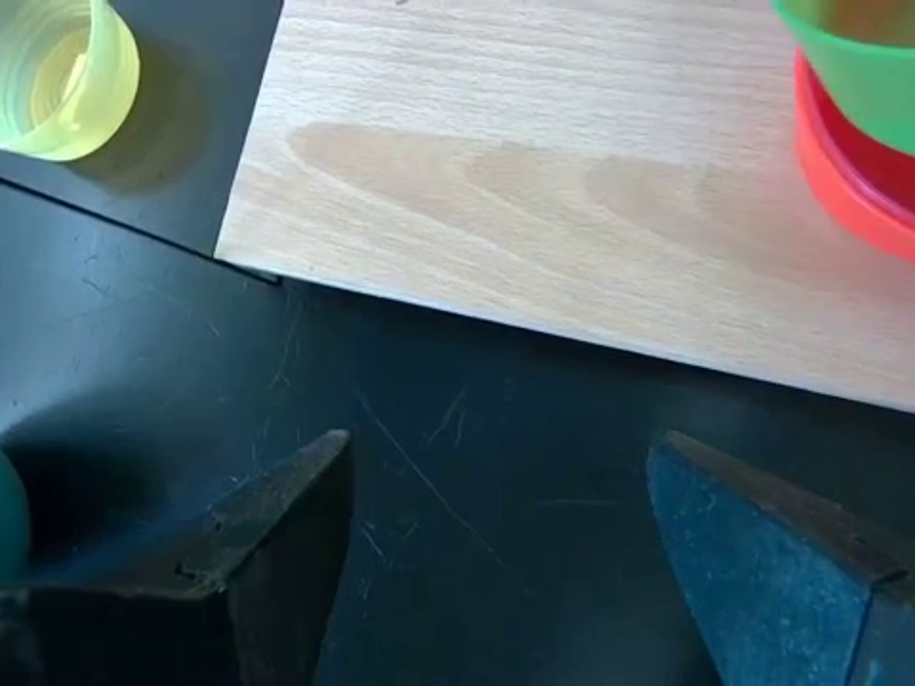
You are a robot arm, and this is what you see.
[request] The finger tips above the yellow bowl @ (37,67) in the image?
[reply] No.
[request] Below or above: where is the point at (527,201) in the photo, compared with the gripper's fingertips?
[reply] In the photo, the point at (527,201) is above the gripper's fingertips.
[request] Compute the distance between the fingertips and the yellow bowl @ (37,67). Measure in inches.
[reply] Distance is 17.6 inches.
